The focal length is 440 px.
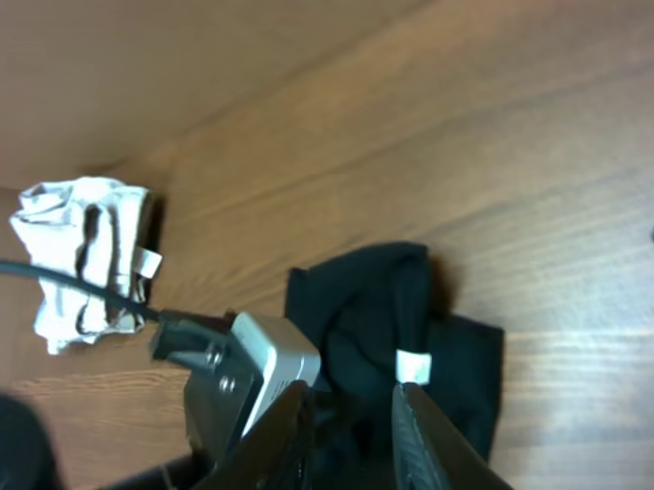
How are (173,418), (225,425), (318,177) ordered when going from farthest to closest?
(173,418) → (318,177) → (225,425)

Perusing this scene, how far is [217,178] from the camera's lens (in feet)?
2.14

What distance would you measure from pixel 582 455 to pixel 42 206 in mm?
797

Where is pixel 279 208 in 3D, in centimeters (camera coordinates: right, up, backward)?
(-5.8, 4.5, -56.1)

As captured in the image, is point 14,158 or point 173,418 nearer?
point 173,418

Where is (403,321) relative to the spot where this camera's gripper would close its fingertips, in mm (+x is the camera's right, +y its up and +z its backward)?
(59, -30, -271)

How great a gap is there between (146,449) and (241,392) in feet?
1.76

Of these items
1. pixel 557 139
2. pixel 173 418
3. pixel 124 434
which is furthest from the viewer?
pixel 124 434

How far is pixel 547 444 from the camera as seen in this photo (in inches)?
13.09

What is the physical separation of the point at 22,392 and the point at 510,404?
0.92 meters

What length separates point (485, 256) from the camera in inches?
15.41

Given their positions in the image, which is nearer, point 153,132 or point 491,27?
point 491,27

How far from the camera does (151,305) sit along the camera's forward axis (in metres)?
0.68

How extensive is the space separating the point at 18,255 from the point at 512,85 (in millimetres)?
984

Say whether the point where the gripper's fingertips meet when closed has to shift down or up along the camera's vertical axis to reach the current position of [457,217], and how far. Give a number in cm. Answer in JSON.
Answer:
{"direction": "up", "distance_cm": 6.1}

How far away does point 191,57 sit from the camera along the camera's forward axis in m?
0.55

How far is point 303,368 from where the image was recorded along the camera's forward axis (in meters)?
0.19

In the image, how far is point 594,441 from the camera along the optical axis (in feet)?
1.03

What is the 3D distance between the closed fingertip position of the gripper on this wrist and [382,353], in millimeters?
287

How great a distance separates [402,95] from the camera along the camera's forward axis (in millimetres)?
482

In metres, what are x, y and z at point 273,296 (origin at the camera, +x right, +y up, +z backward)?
(-0.064, -0.061, -0.537)

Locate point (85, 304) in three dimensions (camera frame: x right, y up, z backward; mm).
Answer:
(-345, -85, -649)

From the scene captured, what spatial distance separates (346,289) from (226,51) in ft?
1.14

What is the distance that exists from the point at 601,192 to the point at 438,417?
347mm

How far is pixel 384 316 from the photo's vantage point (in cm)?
37.5

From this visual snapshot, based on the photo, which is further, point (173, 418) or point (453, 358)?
point (173, 418)

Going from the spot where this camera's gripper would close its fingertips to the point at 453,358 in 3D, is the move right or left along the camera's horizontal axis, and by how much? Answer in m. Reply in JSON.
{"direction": "right", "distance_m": 0.097}
